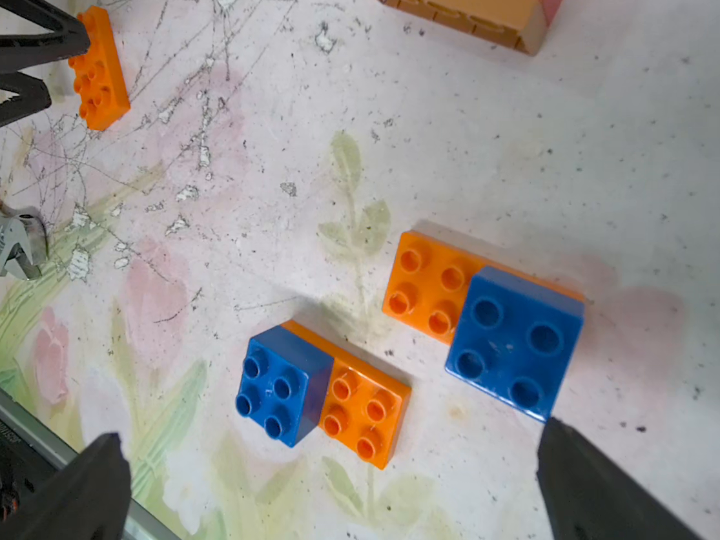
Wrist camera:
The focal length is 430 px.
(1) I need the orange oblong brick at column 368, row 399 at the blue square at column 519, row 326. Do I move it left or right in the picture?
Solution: right
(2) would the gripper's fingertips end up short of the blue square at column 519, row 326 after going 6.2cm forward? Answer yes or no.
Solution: no
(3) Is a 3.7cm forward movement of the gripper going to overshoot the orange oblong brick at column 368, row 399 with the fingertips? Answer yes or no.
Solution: no
